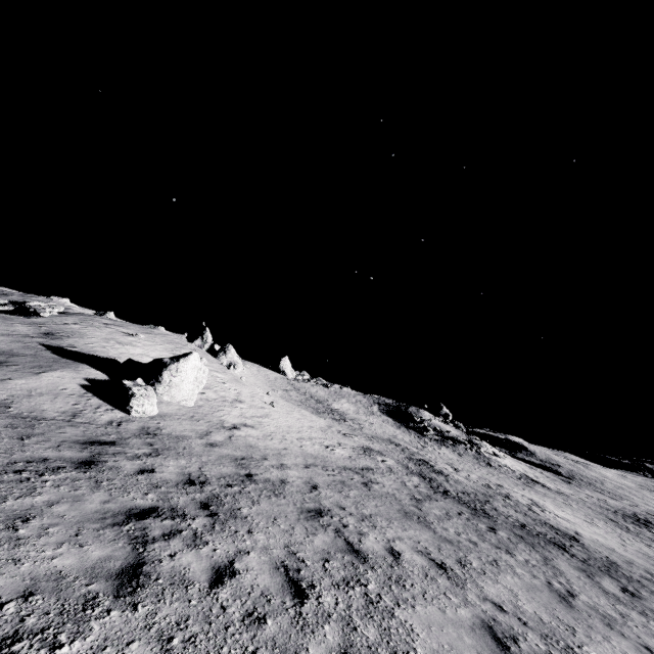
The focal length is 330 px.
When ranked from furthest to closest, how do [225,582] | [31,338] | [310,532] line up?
[31,338], [310,532], [225,582]

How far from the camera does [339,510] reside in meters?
8.83

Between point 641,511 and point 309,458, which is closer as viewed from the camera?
point 309,458

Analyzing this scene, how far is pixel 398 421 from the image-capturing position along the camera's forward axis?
4841cm

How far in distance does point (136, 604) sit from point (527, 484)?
37.8 m

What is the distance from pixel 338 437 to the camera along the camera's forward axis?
22047 millimetres

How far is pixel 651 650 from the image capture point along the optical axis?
6168 mm

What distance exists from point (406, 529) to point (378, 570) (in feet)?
11.4

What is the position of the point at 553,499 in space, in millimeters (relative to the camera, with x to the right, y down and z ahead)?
(18765, 14275, 27109)

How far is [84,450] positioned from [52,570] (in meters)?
4.92

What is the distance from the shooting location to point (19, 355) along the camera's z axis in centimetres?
1320

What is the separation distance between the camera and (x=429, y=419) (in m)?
50.9

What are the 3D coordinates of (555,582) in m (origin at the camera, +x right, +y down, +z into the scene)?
(5.83, 6.53, 8.34)

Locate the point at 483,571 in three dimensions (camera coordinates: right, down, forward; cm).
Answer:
(365, 569, 760)

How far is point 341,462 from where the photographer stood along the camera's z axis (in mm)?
15984

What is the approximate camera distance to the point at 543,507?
69.8ft

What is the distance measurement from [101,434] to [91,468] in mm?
2824

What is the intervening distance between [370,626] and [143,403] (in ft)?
34.9

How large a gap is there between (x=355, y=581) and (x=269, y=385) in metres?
38.2

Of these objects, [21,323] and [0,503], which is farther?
[21,323]

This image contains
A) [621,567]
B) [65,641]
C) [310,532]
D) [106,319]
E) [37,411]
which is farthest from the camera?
[106,319]

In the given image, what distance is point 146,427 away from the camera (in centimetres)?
1126

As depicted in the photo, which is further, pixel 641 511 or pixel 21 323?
pixel 641 511
